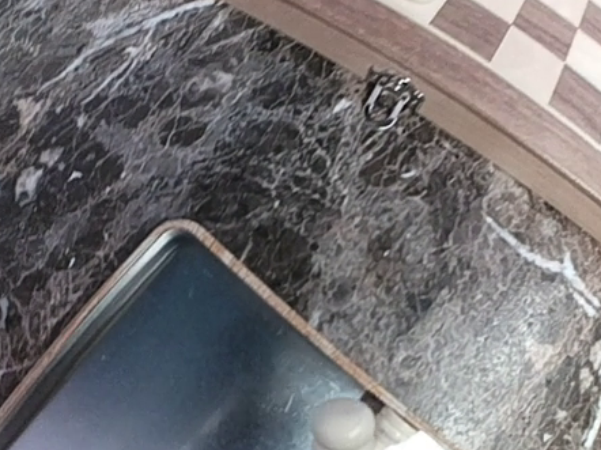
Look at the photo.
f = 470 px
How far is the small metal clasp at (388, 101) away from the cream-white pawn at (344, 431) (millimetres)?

Best guess: 151 millimetres.

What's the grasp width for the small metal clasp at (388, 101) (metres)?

Roughly 0.024 metres.

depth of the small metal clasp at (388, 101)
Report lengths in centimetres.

Its depth is about 19.5 centimetres.

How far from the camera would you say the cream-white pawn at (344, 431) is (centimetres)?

Depth: 7.7 centimetres.

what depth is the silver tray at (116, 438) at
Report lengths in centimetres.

The depth is 14.6 centimetres.

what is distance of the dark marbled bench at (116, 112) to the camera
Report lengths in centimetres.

Roughly 17.7 centimetres from the viewpoint.

